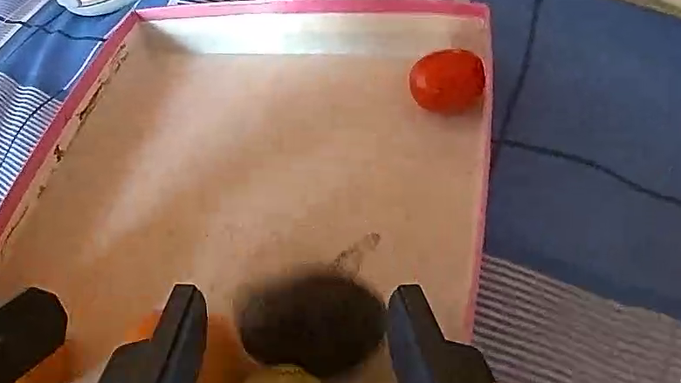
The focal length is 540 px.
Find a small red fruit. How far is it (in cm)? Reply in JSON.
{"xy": [449, 78], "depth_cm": 20.0}
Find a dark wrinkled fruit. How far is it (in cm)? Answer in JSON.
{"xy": [318, 323], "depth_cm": 17.2}
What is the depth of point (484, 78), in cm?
19.0
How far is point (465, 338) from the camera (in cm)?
13.0
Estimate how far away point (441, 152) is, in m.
0.202
